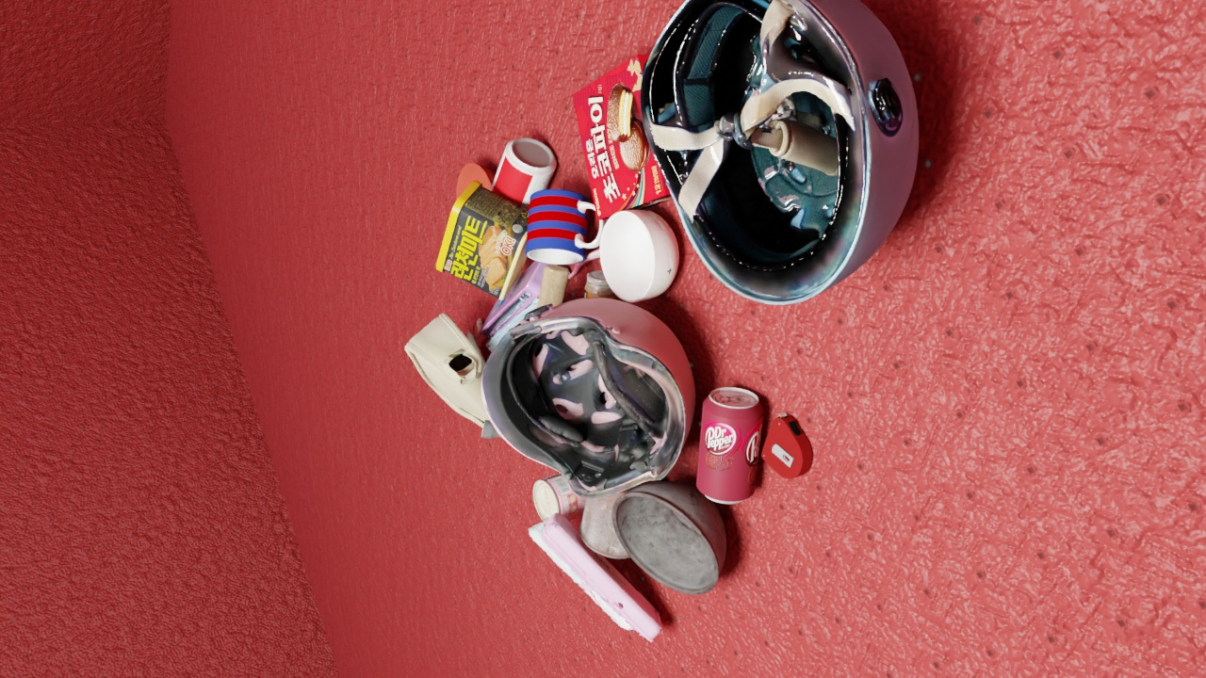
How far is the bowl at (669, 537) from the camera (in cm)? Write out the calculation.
Edge pixels: (679, 482), (680, 592)
Real size ≈ 12.7 cm
Size in pixels = √((680 - 679)² + (592 - 482)²) = 110 px
Focal length ≈ 860 px
Distance = focal length × real size / size in pixels = 860 × 12.7 / 110 = 99.3 cm
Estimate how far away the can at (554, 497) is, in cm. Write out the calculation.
Edge pixels: (536, 511), (582, 498)
Real size ≈ 6.7 cm
Size in pixels = √((582 - 536)² + (511 - 498)²) = 48 px
Distance = focal length × real size / size in pixels = 860 × 6.7 / 48 = 120.0 cm
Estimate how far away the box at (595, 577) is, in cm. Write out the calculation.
Edge pixels: (541, 522), (656, 636)
Real size ≈ 21.5 cm
Size in pixels = √((656 - 541)² + (636 - 522)²) = 162 px
Distance = focal length × real size / size in pixels = 860 × 21.5 / 162 = 114.1 cm
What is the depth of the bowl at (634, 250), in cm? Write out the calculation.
Edge pixels: (639, 209), (639, 302)
Real size ≈ 10.6 cm
Size in pixels = 302 - 209 = 93 px
Distance = focal length × real size / size in pixels = 860 × 10.6 / 93 = 98.0 cm
